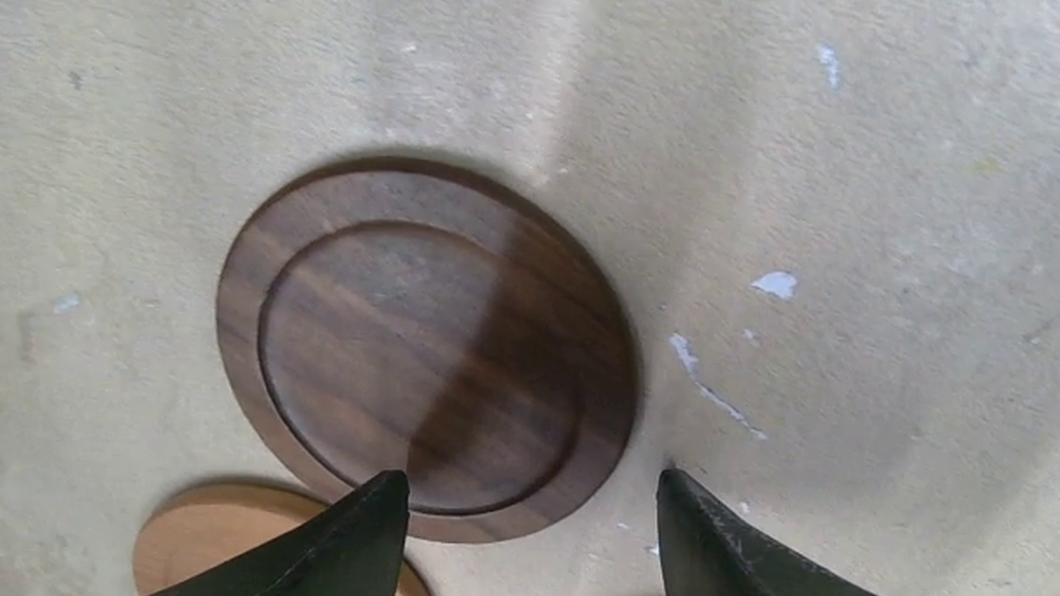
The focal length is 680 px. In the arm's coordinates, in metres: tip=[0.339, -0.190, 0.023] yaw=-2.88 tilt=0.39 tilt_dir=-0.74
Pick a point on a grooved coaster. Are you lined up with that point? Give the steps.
Grooved coaster: pixel (417, 325)
Spot straight below the gripper: (533, 481)
Offset right in the image ≈ -0.023 m
Offset up in the image ≈ 0.036 m
Image right, in the arm's axes = (cos(yaw), sin(yaw)) = (cos(-2.88), sin(-2.88)) = (-0.966, -0.259)
Image up, in the arm's axes = (-sin(yaw), cos(yaw)) = (0.259, -0.966)
Move = offset right * image right + offset up * image up = -0.023 * (-0.966, -0.259) + 0.036 * (0.259, -0.966) = (0.032, -0.029) m
Target = tip + move = (0.339, -0.190) + (0.032, -0.029) = (0.371, -0.219) m
Length of the move = sqrt(0.032^2 + (-0.029)^2) = 0.043 m
Lined up (within 0.02 m)? 0.043 >= 0.02, so no
